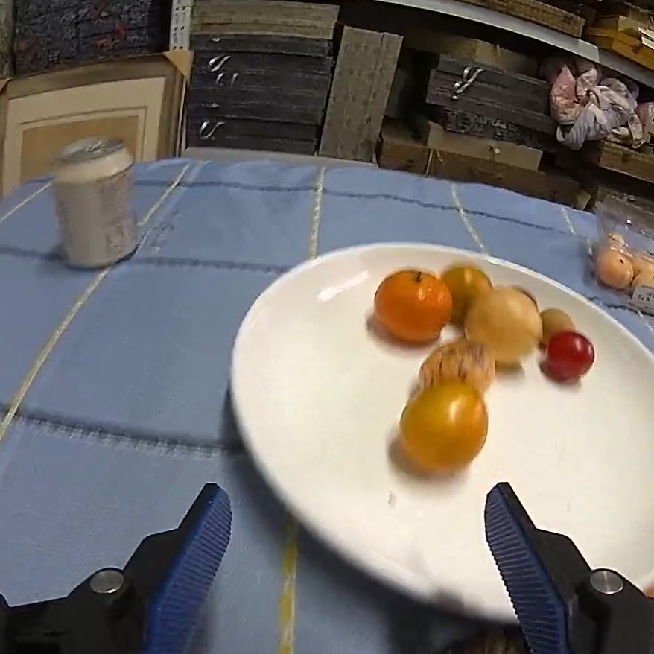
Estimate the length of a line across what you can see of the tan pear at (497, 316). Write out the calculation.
Real span: about 4.5 cm
Edges: (476, 297), (535, 351)
Apparent span = sqrt((535 - 476)^2 + (351 - 297)^2) = 80 px
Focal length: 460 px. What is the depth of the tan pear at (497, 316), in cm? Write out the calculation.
Distance = focal length * real span / apparent span = 460 * 4.5 / 80 = 25.9 cm
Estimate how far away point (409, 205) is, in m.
0.462
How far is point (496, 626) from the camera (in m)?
0.159
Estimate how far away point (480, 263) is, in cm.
31.8
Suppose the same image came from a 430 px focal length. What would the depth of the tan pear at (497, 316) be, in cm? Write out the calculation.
Distance = focal length * real span / apparent span = 430 * 4.5 / 80 = 24.2 cm
